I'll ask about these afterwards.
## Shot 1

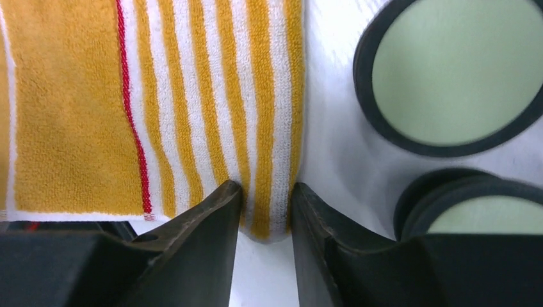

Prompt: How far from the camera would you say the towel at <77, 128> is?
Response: Somewhere near 15.7 centimetres.

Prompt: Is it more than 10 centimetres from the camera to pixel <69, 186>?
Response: Yes

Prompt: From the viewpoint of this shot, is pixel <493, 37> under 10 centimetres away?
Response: Yes

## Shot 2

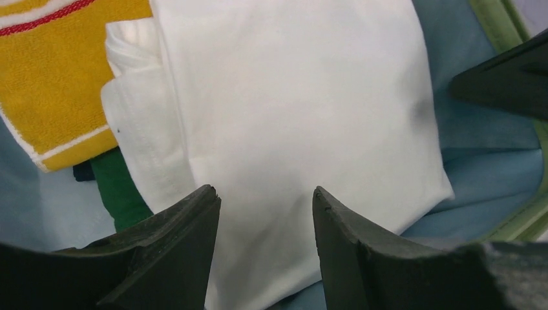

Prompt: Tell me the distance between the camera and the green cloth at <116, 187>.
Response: Estimated at 18.3 centimetres.

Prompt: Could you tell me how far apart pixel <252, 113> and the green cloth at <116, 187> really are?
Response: ~10.3 centimetres

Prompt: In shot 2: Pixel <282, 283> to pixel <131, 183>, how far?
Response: It comes to 11.5 centimetres.

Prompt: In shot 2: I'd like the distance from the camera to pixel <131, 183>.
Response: Roughly 18.2 centimetres.

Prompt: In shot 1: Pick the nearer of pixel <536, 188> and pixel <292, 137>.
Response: Pixel <536, 188> is closer.

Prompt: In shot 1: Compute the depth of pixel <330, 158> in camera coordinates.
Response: Roughly 14.2 centimetres.

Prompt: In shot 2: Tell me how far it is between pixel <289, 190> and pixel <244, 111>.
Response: Looks like 5.5 centimetres.

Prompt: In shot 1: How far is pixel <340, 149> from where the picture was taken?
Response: 13.9 centimetres.

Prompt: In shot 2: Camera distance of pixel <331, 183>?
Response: Close to 17.9 centimetres.

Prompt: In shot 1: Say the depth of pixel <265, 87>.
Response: About 12.6 centimetres from the camera.

